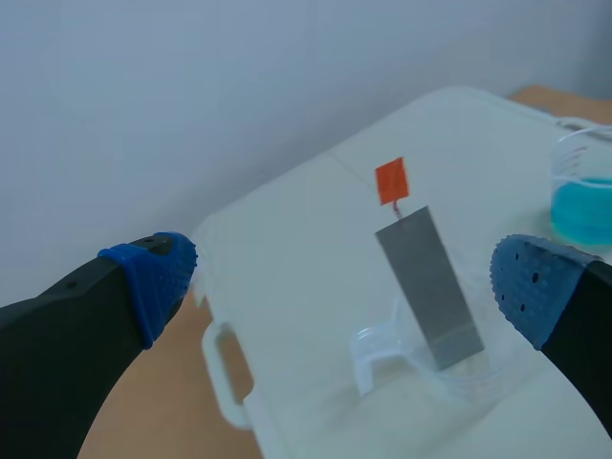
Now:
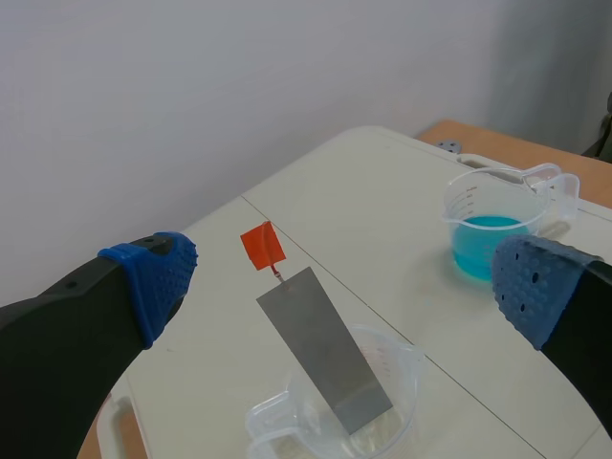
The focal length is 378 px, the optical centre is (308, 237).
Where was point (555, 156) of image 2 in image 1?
out of view
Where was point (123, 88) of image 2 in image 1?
[223, 41]
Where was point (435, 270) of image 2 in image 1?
[529, 230]
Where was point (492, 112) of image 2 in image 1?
[589, 77]
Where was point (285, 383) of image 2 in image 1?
[376, 322]
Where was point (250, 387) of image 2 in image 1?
[341, 323]
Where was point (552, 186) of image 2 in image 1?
out of view
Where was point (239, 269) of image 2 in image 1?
[327, 218]
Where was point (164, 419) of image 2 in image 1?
[263, 343]
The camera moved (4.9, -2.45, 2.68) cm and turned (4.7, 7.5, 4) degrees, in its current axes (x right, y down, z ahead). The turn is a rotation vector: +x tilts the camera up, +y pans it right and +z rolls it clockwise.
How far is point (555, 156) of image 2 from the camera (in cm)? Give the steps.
Same point in image 1: out of view, so can't triangulate
Depth ≈ 84.5 cm
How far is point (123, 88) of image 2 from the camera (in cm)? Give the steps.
Same point in image 1: (223, 41)
Lens distortion: small
With the camera's turn undone = (223, 41) rotated by (-4.7, -7.5, -4) degrees = (161, 80)
Shift in x = 161 − 123 = 38 px
Pixels from centre = 161 − 308 = -147 px
Depth = (focal length × move right − pixels from centre × move ahead) ÷ shift = (378 × 4.9 − (-147) × 2.68) ÷ 38 = (1852.2 − (-393.96)) ÷ 38 = 2246.16 ÷ 38 = 59.1 cm
